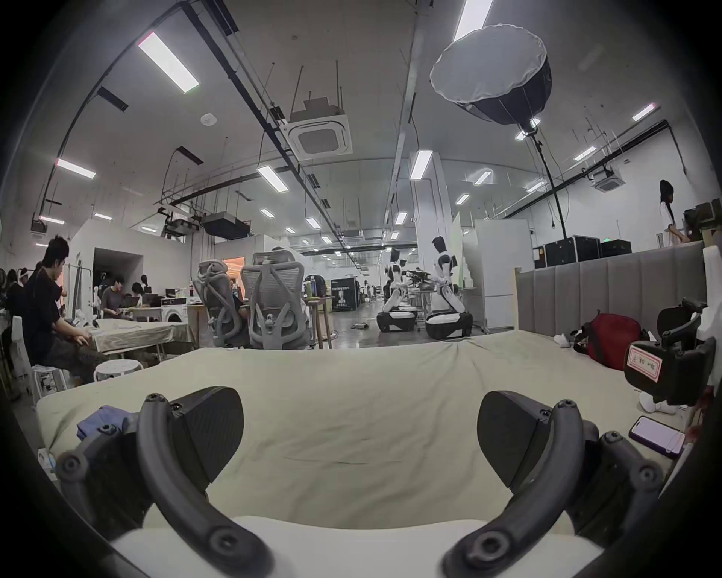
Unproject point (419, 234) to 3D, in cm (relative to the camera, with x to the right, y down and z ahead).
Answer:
(166.5, -161.8, 597.2)

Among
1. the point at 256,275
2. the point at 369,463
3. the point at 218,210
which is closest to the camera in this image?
the point at 369,463

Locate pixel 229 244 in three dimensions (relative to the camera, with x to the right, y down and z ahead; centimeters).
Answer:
(-465.2, -158.0, 650.7)

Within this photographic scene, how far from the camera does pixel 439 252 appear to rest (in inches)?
122.75

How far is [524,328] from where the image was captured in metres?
0.996

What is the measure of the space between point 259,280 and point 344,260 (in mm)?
6561

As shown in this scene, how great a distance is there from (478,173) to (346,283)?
6144 millimetres

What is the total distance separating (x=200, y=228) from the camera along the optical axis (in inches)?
233.95

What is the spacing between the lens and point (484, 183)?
20.138 ft

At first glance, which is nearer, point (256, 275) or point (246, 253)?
point (256, 275)

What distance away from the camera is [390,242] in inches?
304.25

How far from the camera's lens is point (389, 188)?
6748mm

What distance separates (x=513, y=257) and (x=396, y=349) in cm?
293.0

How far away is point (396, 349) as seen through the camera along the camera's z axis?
101.8 centimetres

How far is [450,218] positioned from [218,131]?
6810 mm

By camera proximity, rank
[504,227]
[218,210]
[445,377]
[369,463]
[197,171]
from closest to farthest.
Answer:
[369,463] < [445,377] < [504,227] < [197,171] < [218,210]

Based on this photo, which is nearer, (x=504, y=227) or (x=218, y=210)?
(x=504, y=227)

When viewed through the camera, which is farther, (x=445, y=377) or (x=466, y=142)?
(x=466, y=142)

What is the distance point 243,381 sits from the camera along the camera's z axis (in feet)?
2.090

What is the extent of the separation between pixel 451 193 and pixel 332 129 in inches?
201.85

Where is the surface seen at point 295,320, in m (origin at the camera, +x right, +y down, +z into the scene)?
(-0.499, 0.229, 1.543)

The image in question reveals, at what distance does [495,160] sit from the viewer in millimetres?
5393

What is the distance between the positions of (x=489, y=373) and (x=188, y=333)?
244.7 centimetres
